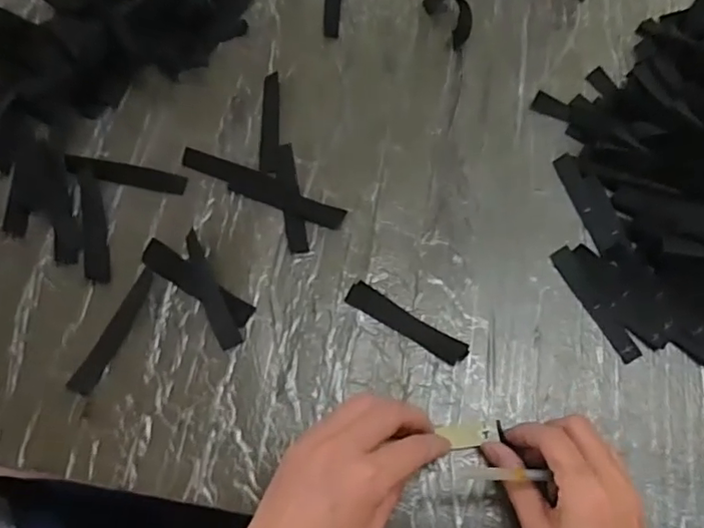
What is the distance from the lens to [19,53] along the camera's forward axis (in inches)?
18.64

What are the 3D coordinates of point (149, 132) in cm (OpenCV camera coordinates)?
(-16.1, -10.5, 46.0)

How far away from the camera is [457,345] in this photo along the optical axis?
399mm

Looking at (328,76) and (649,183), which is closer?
(649,183)

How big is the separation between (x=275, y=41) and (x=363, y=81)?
8.4 cm

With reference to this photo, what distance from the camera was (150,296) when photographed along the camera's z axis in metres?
0.410

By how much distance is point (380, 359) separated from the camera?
1.298 ft

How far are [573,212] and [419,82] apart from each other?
0.167 metres

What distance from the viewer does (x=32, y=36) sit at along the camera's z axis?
0.477 m

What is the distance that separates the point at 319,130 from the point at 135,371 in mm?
227

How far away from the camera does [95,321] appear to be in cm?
40.2

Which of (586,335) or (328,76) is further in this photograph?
(328,76)

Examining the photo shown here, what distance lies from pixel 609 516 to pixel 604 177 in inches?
10.04

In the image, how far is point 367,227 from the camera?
1.419ft

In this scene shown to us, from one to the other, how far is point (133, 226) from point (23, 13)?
0.232 m

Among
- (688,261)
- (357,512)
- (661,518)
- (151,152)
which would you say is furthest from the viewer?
(151,152)

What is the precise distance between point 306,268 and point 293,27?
22.4cm

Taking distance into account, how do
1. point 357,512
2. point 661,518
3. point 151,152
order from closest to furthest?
point 357,512, point 661,518, point 151,152

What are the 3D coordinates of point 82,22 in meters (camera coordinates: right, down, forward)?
(-0.218, -0.195, 0.466)

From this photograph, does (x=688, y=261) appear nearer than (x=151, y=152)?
Yes

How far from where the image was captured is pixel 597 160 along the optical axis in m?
0.443

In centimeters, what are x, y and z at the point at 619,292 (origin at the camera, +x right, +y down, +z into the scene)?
(19.5, 2.0, 41.1)

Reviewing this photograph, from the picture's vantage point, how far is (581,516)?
0.296 metres
